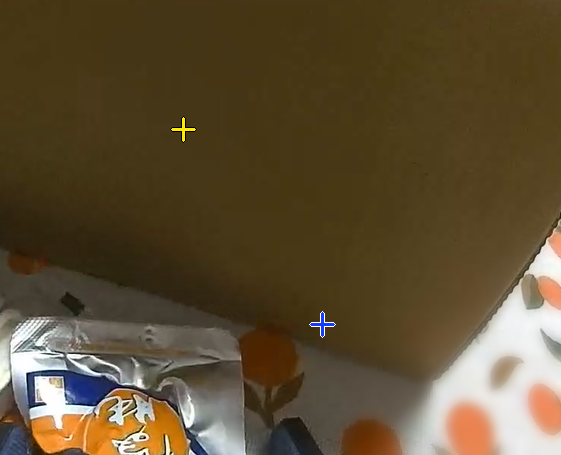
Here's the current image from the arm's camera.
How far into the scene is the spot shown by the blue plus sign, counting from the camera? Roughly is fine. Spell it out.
fourteen centimetres
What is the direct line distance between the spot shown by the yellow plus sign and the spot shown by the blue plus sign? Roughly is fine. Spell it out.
seven centimetres
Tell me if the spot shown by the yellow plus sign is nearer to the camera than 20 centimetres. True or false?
true
